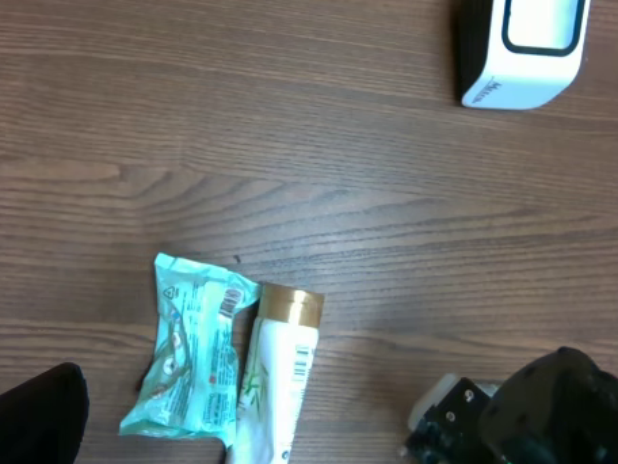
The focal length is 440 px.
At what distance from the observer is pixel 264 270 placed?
1.174ft

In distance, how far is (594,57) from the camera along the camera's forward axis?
44.4cm

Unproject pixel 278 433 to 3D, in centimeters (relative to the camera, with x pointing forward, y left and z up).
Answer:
(29.4, 2.0, -13.5)

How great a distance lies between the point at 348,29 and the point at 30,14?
26.0 centimetres

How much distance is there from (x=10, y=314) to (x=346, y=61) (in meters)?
0.336

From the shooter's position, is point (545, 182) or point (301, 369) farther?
point (545, 182)

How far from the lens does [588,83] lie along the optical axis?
440 millimetres

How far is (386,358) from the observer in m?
0.370

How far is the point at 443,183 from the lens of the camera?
0.397 m

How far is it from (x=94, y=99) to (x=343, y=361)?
0.290 m

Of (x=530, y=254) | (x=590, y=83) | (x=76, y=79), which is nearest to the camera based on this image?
(x=76, y=79)

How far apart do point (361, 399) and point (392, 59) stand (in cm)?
30.0

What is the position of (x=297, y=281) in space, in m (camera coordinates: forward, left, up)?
(0.362, 0.009, -0.041)

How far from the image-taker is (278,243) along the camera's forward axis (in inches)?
14.26

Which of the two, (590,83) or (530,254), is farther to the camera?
(590,83)

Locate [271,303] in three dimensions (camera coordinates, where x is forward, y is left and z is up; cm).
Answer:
(31.5, 2.7, -5.1)

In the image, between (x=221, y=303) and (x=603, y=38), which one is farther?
(x=603, y=38)

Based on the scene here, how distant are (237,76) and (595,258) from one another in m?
0.374

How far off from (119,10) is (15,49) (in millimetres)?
85

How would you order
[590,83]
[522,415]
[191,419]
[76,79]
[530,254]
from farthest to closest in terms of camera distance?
1. [590,83]
2. [530,254]
3. [76,79]
4. [191,419]
5. [522,415]

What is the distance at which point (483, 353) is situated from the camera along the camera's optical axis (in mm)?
387

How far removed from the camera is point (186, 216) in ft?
1.149

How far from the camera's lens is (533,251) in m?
0.407
